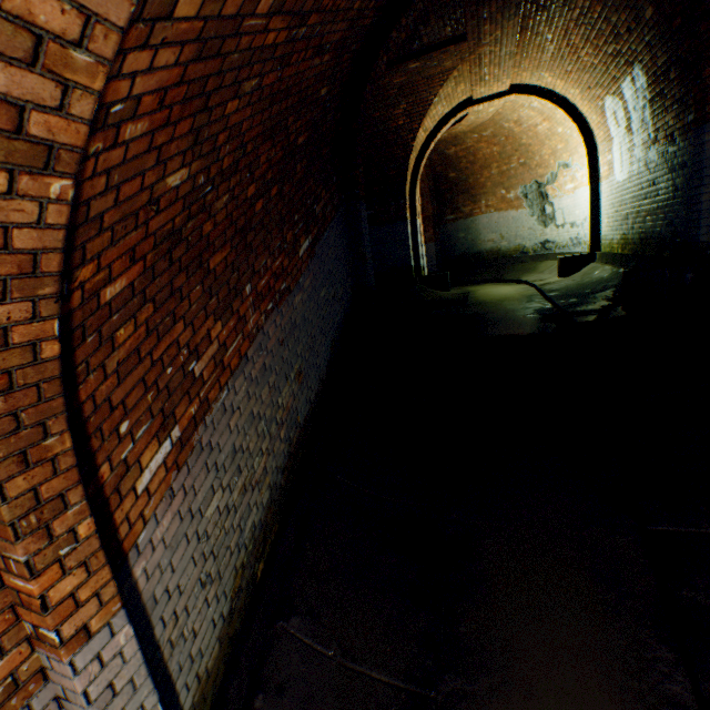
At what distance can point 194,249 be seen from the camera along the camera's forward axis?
2.36 m

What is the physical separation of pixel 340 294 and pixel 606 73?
6328 millimetres

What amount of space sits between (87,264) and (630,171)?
8565mm

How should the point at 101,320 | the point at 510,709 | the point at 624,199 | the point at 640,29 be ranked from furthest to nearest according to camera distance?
the point at 624,199 > the point at 640,29 > the point at 510,709 > the point at 101,320

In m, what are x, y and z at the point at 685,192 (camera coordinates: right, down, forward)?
(4.53, -2.23, 4.88)

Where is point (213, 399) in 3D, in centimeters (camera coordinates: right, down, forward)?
(-106, 34, 267)

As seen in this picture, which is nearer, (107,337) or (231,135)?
(107,337)

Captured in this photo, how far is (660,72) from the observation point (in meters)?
5.02

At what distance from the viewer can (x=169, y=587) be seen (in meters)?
2.25

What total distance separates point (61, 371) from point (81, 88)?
3.20 ft

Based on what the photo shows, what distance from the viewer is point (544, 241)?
1172 centimetres

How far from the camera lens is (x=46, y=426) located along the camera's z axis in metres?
1.38

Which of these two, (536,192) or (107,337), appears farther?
(536,192)

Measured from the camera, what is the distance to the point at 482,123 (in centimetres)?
1069

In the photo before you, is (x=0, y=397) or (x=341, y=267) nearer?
(x=0, y=397)

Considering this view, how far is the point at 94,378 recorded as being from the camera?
1.78 metres

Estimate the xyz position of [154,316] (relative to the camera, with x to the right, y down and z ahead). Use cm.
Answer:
(-119, -23, 212)

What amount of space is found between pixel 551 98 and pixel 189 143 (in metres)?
9.59

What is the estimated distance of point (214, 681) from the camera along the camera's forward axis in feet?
8.39

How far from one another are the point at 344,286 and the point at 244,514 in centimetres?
338

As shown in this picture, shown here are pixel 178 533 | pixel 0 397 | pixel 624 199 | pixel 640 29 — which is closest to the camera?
pixel 0 397

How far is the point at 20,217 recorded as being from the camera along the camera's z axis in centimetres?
102

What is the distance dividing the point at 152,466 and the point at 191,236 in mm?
1456
